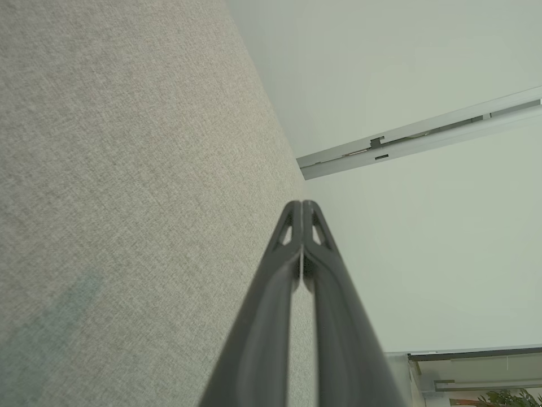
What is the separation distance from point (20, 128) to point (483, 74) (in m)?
0.757

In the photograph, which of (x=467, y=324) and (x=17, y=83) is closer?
(x=17, y=83)

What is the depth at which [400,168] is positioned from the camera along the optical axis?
706mm

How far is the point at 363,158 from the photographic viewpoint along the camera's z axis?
2.351 ft

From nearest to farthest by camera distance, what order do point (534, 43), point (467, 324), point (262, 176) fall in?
point (262, 176) → point (534, 43) → point (467, 324)

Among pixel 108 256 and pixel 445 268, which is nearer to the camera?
pixel 108 256

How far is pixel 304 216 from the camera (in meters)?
0.090

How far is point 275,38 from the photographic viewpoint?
61.0 cm

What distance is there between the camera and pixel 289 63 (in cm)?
63.3

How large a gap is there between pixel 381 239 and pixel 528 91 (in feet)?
1.728

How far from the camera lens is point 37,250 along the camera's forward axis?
0.130 m

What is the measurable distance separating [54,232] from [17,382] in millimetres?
64

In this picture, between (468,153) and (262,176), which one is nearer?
(262,176)

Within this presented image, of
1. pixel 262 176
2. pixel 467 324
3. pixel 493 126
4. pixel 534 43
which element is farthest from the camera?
pixel 467 324

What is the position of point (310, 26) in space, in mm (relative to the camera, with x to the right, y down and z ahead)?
(88, -393, 581)

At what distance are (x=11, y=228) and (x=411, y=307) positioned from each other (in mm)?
1118

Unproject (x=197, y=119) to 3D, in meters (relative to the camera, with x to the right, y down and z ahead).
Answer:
(-0.062, -0.073, 0.240)

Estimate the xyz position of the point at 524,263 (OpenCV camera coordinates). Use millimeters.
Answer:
(782, 187, 761)

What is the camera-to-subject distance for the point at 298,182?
420 mm

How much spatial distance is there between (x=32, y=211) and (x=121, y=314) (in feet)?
0.225

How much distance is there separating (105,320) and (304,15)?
2.143 ft

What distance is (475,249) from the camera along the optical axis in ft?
2.557

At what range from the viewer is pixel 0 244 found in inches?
4.71
